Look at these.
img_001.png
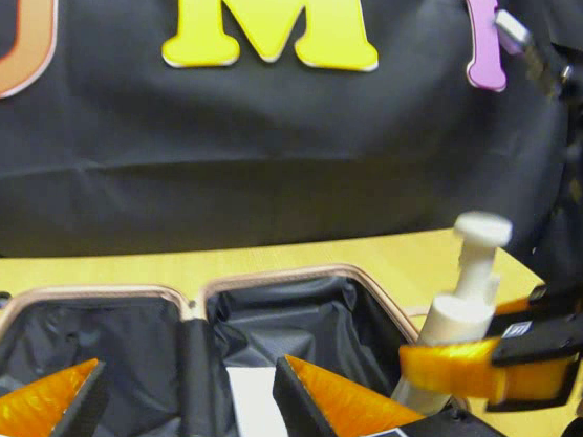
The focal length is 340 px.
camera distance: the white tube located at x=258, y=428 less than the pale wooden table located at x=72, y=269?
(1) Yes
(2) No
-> 1
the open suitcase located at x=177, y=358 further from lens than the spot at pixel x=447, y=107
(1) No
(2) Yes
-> 1
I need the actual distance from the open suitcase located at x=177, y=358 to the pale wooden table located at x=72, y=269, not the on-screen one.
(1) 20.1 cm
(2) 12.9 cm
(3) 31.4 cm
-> 3
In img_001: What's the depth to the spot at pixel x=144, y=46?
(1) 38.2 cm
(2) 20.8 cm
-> 1
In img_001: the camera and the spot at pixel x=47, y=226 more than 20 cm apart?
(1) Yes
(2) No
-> 1
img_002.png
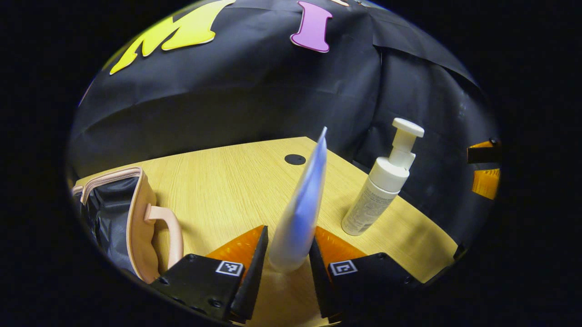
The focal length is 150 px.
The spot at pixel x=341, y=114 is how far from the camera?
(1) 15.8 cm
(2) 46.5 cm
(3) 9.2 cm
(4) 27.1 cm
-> 2
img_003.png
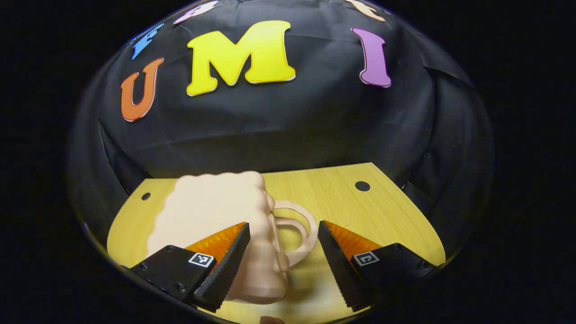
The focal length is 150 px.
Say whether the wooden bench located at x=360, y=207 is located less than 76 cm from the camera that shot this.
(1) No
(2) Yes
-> 2
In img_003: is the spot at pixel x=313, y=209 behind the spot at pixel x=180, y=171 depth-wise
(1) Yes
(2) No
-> 2
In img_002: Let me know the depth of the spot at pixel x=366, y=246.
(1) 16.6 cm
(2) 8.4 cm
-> 1
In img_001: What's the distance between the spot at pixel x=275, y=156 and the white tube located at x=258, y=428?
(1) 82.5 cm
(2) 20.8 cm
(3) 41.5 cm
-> 3
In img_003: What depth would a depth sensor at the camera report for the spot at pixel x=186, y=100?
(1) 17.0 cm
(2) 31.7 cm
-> 2
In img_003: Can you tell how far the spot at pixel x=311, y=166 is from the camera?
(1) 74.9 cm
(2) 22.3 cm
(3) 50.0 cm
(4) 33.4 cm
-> 3
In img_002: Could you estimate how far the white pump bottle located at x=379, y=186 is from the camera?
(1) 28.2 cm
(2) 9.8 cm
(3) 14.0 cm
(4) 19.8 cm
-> 3
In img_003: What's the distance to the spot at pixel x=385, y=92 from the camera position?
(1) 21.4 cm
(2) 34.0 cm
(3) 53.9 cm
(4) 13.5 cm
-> 2
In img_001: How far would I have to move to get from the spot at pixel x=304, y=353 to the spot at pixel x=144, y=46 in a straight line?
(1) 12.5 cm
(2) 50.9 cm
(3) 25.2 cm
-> 2
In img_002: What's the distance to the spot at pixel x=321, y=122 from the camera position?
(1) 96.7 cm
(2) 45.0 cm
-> 2
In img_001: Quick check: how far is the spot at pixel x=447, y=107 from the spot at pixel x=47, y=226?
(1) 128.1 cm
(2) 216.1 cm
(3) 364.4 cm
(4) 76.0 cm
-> 4
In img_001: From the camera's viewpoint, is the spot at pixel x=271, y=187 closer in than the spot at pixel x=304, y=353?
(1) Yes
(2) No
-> 2
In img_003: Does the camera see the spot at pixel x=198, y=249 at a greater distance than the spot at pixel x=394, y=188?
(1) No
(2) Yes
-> 1
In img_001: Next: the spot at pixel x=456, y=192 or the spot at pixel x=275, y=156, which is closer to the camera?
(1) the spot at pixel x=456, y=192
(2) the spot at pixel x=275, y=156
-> 2
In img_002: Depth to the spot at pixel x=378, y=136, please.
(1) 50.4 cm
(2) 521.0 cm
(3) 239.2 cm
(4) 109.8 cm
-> 1
